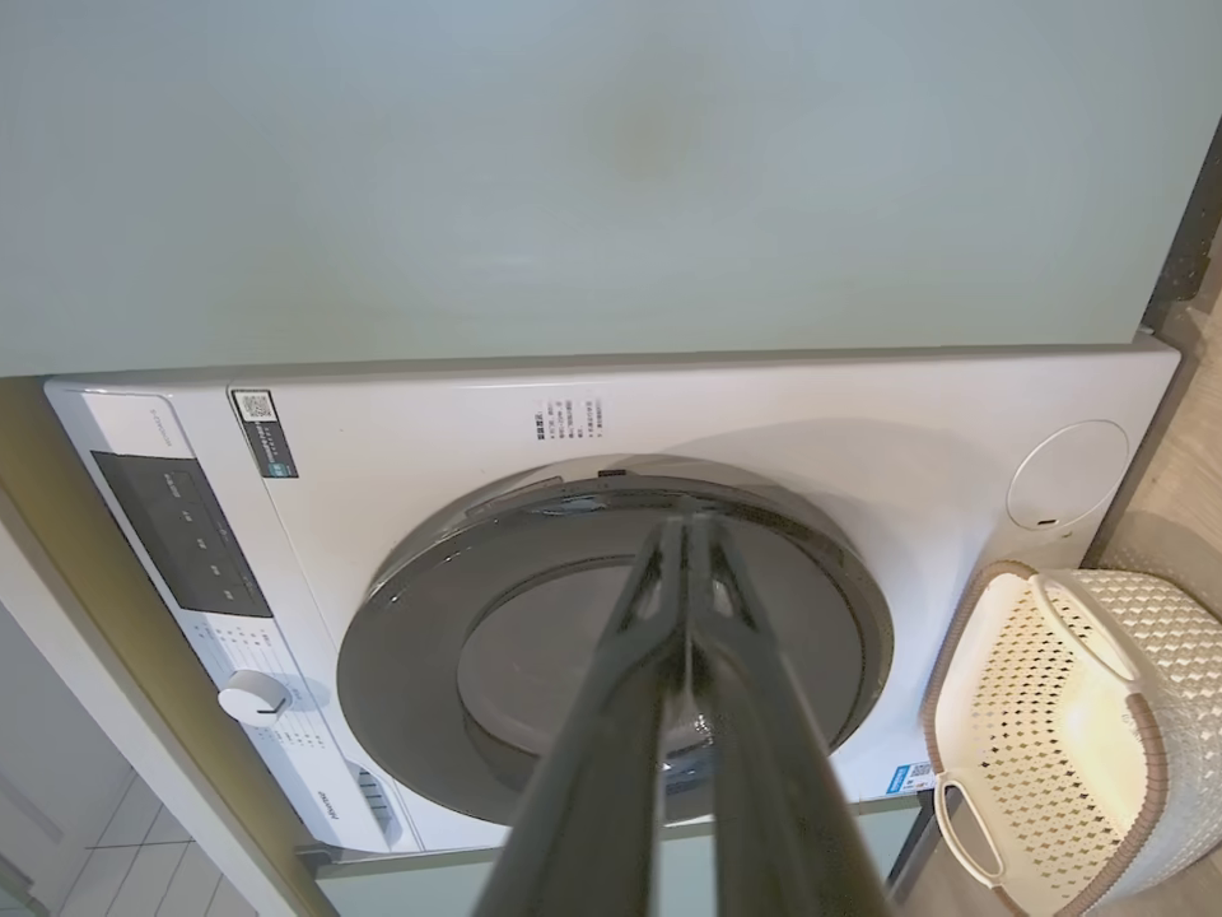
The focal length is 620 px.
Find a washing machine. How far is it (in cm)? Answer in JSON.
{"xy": [387, 517], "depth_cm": 43.9}
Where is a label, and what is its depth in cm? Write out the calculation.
Pixel: (257, 412)
Edge pixels: (249, 391), (279, 478)
Size in the image = sqrt((279 - 249)^2 + (478 - 391)^2) = 92 px
Physical size ≈ 6.0 cm
Distance = focal length * physical size / size in the image = 620 * 6.0 / 92 = 40.4 cm
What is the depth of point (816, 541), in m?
0.46
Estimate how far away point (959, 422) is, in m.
0.47
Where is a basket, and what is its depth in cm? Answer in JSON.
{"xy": [1111, 724], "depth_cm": 58.8}
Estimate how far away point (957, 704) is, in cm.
64.4
